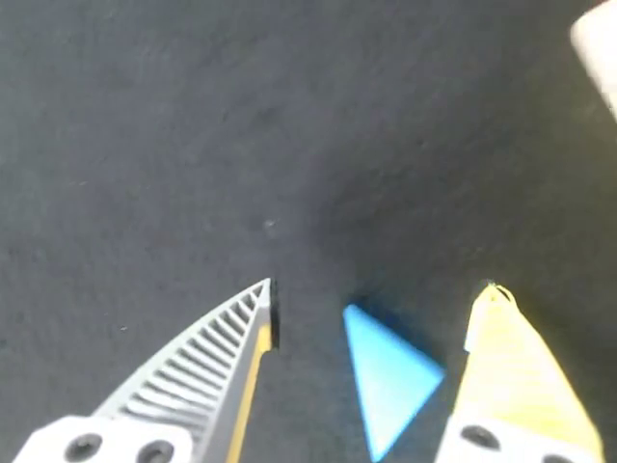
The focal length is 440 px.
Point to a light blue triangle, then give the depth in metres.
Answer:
[388, 381], 0.129 metres

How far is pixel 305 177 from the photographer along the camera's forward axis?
0.144 metres

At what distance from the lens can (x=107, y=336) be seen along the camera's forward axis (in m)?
0.166

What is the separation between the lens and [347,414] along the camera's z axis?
0.139 metres

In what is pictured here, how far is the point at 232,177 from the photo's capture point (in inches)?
6.05

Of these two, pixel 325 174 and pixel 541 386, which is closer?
pixel 541 386

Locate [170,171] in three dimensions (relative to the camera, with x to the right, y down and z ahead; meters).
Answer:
(-0.047, -0.020, 0.162)

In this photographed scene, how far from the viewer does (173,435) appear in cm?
7.2

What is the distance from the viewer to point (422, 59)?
5.26 inches

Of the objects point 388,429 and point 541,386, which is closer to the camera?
point 541,386

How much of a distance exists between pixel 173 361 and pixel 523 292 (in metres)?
0.095

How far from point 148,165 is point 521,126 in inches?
4.95

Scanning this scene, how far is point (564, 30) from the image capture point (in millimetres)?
121

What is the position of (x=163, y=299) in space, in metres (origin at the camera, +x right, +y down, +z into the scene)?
(-0.049, 0.027, 0.159)

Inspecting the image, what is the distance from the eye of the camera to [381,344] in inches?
5.18

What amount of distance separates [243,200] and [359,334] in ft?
0.194

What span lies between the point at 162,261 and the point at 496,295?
0.367ft

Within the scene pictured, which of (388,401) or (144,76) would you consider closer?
(388,401)
